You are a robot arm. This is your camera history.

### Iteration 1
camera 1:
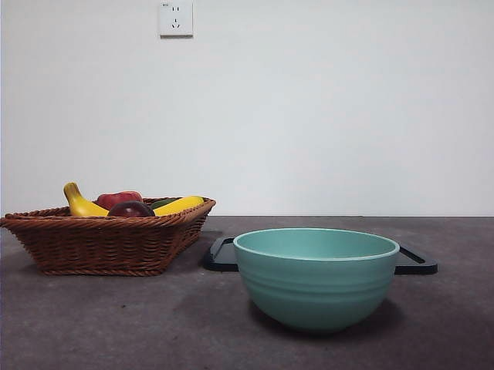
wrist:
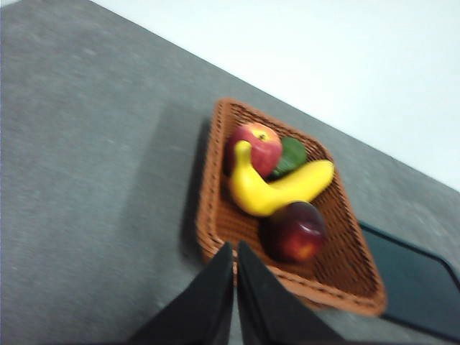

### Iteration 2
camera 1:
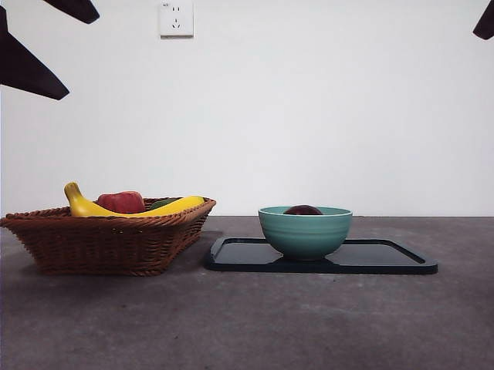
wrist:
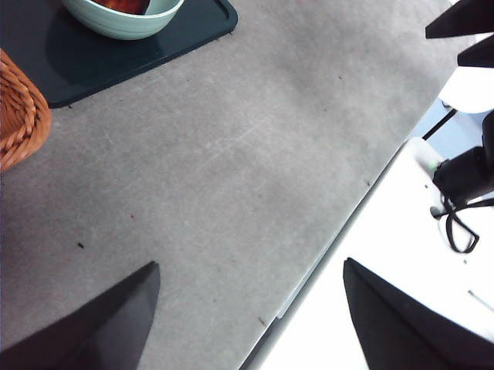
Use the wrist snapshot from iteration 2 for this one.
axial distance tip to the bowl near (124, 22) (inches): 8.9
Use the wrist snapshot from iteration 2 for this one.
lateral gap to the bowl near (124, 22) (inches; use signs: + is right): -4.4
